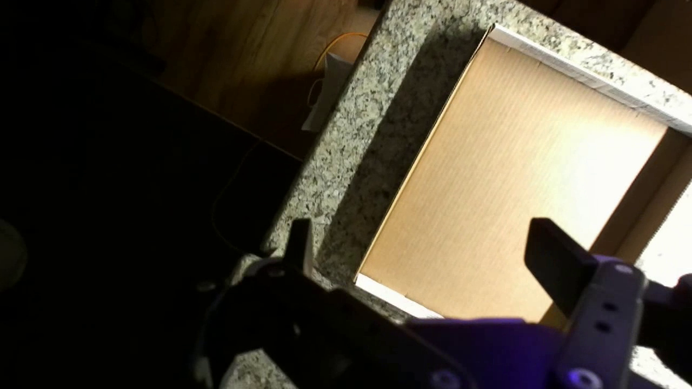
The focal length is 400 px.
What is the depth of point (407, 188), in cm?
58.3
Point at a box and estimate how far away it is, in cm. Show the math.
Pixel: (551, 147)
Edge pixels: (420, 151), (630, 261)
Apparent size = sqrt((630 - 420)^2 + (261 - 151)^2) = 237 px
Real size: about 33.0 cm
Depth = focal length * real size / apparent size = 400 * 33.0 / 237 = 55.7 cm
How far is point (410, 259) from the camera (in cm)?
59.9
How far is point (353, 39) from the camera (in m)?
1.381
